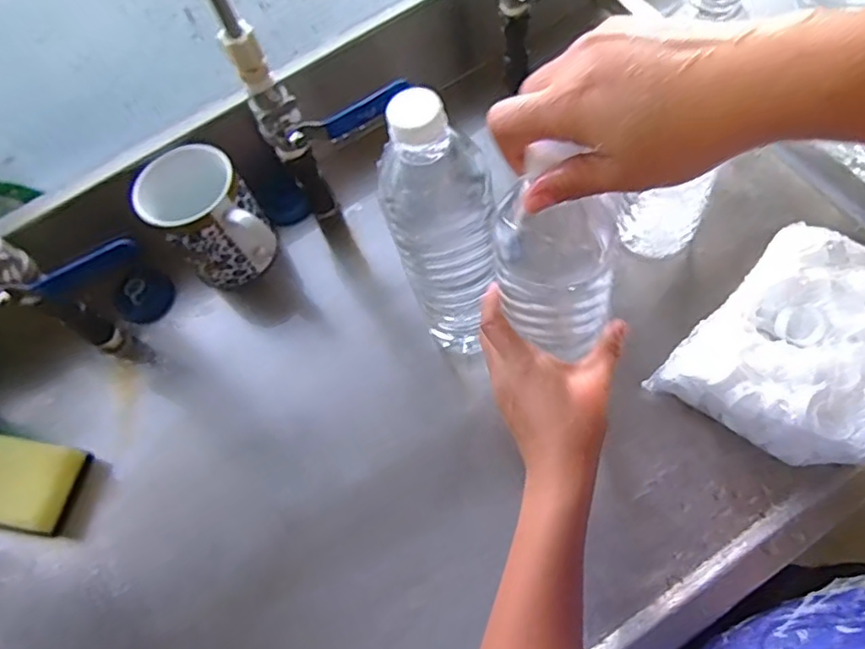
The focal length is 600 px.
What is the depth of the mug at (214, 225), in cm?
56.4
